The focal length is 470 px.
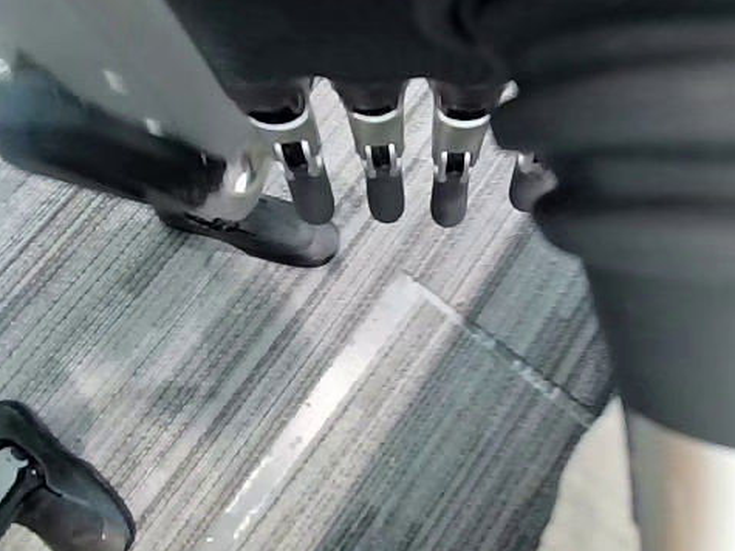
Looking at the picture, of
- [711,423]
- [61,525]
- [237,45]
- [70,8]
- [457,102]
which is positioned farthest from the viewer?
[61,525]

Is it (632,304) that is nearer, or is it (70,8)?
(632,304)

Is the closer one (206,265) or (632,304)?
(632,304)

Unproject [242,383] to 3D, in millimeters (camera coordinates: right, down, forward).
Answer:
(-126, 109, 493)

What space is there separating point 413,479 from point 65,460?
0.333 metres

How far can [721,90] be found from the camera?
0.044 metres

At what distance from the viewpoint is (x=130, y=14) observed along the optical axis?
16.8 centimetres

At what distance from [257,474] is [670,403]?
486 mm

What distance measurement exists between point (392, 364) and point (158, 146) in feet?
1.084

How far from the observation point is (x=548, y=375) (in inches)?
19.69

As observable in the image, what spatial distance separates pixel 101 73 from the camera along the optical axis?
200mm

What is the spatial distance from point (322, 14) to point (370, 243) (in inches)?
17.28

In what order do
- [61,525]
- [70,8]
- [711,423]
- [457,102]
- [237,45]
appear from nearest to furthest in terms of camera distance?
[711,423]
[237,45]
[457,102]
[70,8]
[61,525]

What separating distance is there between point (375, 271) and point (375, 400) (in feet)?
0.441

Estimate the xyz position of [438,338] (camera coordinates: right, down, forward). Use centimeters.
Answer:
(7.7, 6.7, 50.1)

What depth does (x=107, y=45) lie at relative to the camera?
0.182 metres

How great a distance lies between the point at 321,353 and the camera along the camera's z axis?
1.630ft

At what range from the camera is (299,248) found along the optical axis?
0.483 meters

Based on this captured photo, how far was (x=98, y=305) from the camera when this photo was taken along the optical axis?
19.72 inches

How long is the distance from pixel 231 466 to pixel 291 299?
174mm

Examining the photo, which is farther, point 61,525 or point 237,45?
point 61,525

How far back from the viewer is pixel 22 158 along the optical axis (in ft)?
0.742

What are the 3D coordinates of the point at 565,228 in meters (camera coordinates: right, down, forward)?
(0.026, -0.006, 0.060)
